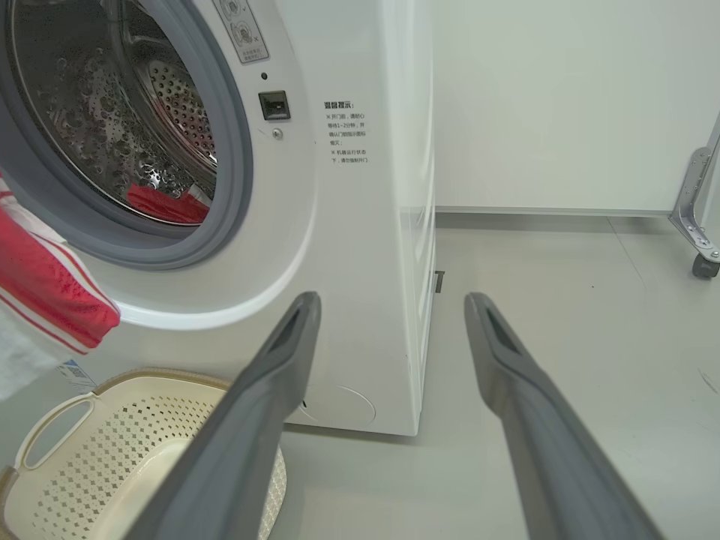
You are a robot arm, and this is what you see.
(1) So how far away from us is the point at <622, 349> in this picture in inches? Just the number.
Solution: 23.2
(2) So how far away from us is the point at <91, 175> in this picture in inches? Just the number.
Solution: 18.1
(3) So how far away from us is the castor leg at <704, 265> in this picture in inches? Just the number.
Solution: 27.0
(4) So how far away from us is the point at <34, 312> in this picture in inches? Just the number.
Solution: 9.5
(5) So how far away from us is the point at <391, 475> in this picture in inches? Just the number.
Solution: 18.5
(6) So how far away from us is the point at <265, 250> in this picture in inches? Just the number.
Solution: 14.2
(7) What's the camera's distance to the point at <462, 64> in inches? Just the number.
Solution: 27.8
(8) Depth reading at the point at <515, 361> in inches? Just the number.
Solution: 3.0
